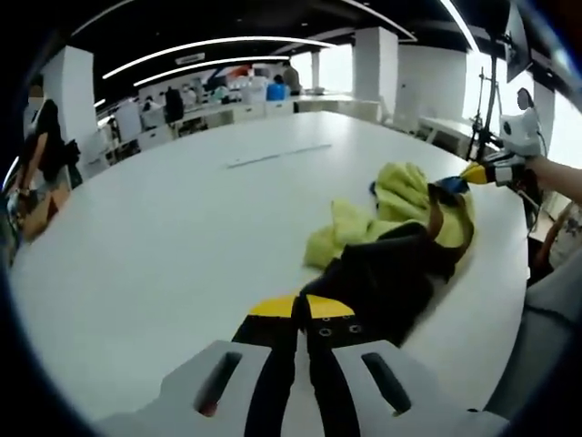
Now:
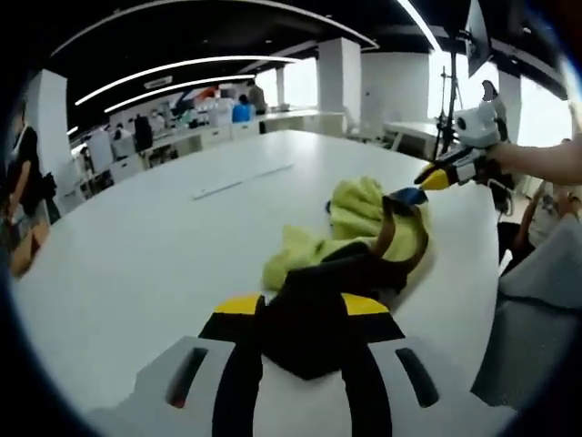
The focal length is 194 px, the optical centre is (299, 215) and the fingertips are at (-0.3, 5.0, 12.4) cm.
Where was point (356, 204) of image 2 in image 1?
[401, 188]
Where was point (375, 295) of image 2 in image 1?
[426, 281]
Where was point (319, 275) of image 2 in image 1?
[375, 253]
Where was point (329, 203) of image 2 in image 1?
[374, 184]
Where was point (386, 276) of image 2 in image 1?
[439, 261]
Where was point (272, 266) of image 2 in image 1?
[317, 241]
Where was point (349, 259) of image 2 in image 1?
[410, 238]
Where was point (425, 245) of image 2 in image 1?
[471, 235]
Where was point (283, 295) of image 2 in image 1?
[332, 273]
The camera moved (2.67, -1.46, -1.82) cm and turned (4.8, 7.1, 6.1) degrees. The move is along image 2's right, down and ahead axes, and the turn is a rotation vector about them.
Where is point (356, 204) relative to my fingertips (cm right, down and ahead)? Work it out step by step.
Same point in image 1: (401, 188)
Lens distortion: too large to triangulate
Estimated depth ≈ 30.5 cm
Right of the camera ≈ 9.2 cm
Down from the camera ≈ -1.7 cm
Offset = (right, down, depth) − fingertips = (9.2, -1.7, 30.5) − (-0.3, 5.0, 12.4) = (9.5, -6.7, 18.1) cm
Is that point where the fingertips would close? no
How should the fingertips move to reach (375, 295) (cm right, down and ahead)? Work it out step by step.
Same point in image 1: (426, 281)
Lens distortion: too large to triangulate
Estimated depth ≈ 16.3 cm
Right of the camera ≈ 7.2 cm
Down from the camera ≈ 7.6 cm
Offset = (right, down, depth) − fingertips = (7.2, 7.6, 16.3) − (-0.3, 5.0, 12.4) = (7.5, 2.6, 3.9) cm
Is that point where the fingertips would close? no
